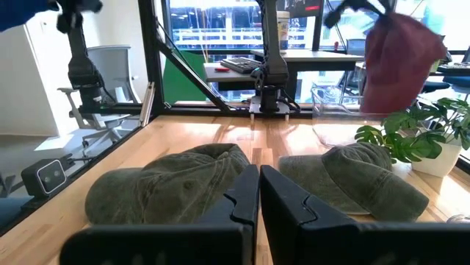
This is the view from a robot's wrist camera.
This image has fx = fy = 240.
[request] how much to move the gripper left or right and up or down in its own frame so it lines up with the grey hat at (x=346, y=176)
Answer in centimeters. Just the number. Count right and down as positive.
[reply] [15.6, 13.2]
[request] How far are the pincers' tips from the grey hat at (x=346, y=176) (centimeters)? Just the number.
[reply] 30.1
